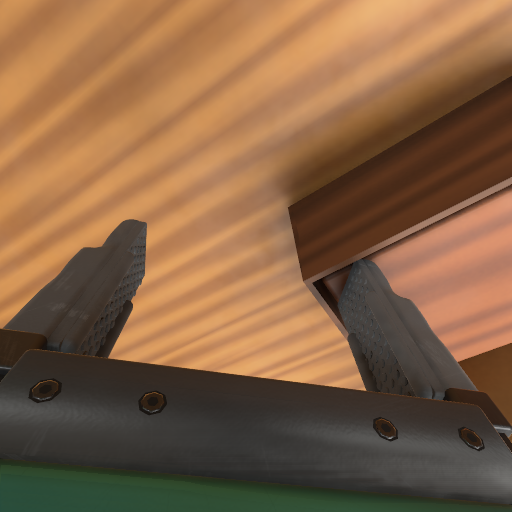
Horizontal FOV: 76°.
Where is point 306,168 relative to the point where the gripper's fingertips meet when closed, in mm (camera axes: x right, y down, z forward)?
(35, -60, 51)

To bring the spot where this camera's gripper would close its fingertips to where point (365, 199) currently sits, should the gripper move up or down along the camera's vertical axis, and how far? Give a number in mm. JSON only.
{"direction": "up", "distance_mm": 35}

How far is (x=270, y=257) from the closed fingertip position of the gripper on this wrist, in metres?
0.090

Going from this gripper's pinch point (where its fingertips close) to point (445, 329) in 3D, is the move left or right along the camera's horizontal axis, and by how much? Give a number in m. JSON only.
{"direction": "right", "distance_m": 0.107}

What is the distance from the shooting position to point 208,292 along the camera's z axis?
10.26 inches

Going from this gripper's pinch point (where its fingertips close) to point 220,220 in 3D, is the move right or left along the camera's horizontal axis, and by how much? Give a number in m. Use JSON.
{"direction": "left", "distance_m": 0.021}

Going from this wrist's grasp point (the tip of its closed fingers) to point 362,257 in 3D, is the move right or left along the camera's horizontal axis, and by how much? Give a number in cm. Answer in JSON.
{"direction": "right", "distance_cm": 5.1}

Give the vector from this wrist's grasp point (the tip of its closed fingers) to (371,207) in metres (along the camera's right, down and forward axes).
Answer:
(0.061, -0.029, 0.011)

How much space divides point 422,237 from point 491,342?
9.2 cm

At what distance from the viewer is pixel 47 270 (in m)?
0.247

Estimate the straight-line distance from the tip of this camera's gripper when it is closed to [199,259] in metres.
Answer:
0.097

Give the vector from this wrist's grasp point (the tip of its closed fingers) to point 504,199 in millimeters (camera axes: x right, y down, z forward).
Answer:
(107, -29, -17)

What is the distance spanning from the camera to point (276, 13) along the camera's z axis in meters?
0.161

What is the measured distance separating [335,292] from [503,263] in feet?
0.260

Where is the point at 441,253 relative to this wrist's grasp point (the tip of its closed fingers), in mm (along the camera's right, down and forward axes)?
(89, -6, -2)

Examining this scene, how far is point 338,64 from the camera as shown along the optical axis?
0.568 feet

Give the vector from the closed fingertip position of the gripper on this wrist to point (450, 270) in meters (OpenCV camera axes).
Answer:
(0.097, 0.002, 0.003)

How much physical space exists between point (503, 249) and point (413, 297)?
1.75 inches

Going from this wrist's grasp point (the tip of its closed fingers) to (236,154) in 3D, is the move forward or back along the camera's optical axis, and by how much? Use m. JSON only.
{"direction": "forward", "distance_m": 0.046}

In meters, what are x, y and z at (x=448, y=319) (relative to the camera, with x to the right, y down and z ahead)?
(0.103, 0.034, 0.175)
